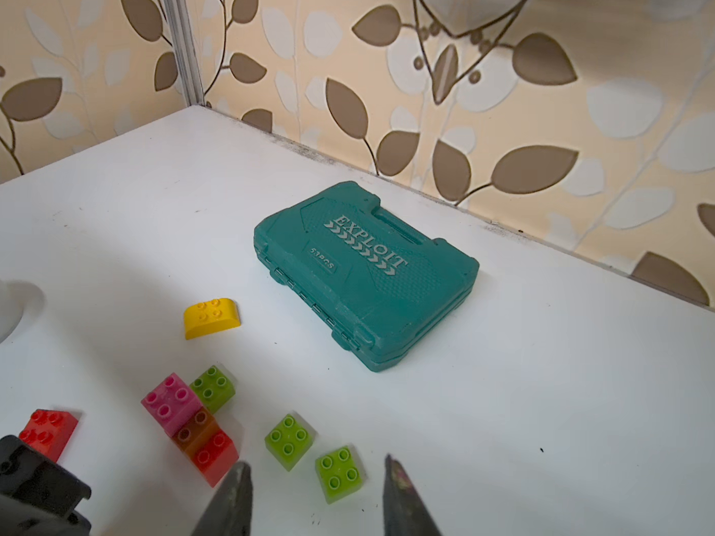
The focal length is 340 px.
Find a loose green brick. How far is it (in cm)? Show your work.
Location: (289, 439)
Edge pixels: (275, 427), (302, 455)
Size in pixels = sqrt((302 - 275)^2 + (455 - 427)^2) = 39 px
True size ≈ 3.4 cm
Distance from the camera = focal length * true size / size in pixels = 340 * 3.4 / 39 = 29.6 cm
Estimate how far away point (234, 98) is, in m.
0.806
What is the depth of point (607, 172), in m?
0.474
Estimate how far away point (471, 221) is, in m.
0.569
